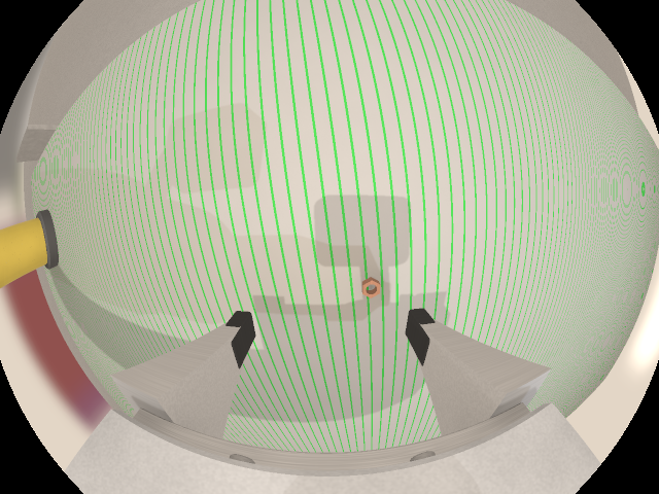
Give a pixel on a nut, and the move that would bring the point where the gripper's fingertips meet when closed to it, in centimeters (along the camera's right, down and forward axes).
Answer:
(371, 291), offset (2.3, -1.1, 2.4)

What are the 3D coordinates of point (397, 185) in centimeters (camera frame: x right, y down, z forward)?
(3.5, -3.2, 10.5)

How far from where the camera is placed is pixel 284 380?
14.5 cm

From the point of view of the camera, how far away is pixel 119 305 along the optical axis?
13.7cm

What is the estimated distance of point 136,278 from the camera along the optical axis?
0.127m

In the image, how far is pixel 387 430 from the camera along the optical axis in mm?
168

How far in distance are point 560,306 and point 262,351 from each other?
287 millimetres

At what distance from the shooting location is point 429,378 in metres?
0.065

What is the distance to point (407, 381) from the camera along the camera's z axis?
0.143m

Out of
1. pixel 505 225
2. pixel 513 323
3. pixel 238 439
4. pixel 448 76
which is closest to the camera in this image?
pixel 448 76

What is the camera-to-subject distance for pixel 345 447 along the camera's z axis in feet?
0.593

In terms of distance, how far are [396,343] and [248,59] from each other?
0.665 feet

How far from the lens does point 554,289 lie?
0.393 feet

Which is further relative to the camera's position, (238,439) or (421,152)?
(238,439)

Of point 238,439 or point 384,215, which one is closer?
point 384,215

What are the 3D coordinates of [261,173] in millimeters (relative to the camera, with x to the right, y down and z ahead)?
(-36, -39, 106)

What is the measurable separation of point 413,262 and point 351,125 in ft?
0.268

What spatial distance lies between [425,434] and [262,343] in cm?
23.4
